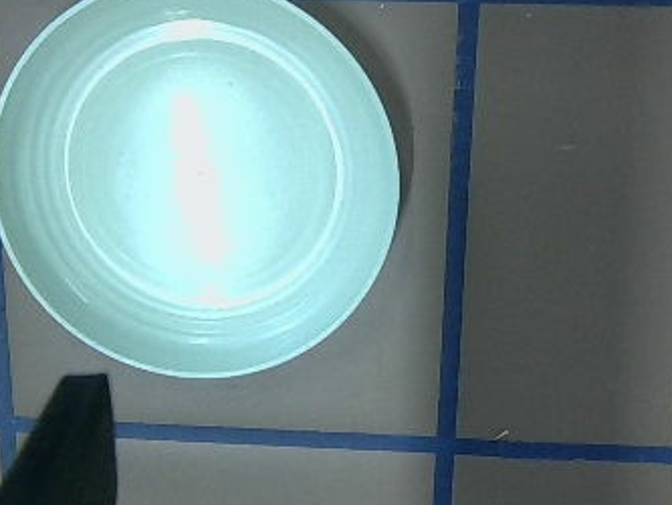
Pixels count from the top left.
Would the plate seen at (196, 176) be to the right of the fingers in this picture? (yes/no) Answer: No
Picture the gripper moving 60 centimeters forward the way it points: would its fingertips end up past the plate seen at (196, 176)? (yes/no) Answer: Yes
